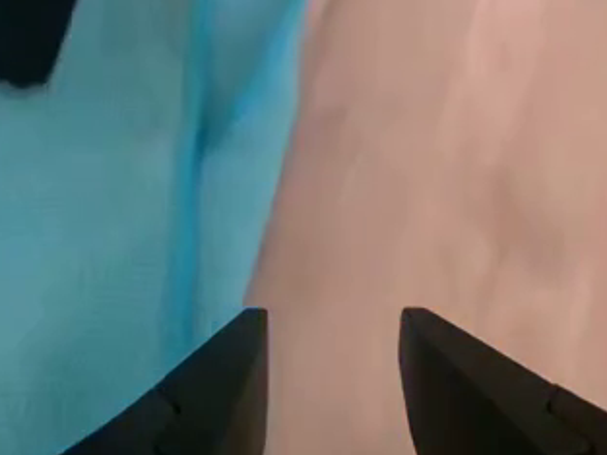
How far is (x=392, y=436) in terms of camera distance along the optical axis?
136mm

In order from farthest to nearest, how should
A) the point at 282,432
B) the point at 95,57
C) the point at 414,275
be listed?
the point at 95,57 → the point at 414,275 → the point at 282,432

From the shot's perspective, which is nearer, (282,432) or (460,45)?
(282,432)

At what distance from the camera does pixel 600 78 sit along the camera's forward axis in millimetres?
194

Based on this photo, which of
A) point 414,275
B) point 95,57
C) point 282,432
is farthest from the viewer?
point 95,57

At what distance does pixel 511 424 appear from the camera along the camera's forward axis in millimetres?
67

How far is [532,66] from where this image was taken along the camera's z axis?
7.67 inches

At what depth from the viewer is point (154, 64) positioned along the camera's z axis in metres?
0.184

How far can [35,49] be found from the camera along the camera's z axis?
15.0cm

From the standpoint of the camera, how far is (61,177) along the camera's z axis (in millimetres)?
163

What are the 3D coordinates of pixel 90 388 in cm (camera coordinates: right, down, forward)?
(-4.6, 3.5, 13.5)

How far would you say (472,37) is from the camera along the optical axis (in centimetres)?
19.9

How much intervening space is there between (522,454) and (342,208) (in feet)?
0.342

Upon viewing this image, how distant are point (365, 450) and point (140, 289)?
0.063 m

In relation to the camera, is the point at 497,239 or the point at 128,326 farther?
the point at 497,239

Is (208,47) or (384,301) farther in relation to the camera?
(208,47)

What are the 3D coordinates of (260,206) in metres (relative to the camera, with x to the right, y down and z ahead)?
(-0.011, -0.005, 0.160)

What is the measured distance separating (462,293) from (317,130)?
6.0cm

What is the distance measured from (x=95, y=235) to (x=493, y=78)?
125mm

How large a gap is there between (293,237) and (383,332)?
0.033 meters

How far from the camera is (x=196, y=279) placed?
14.8 centimetres

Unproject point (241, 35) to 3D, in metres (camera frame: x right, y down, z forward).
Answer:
(-0.019, -0.059, 0.190)
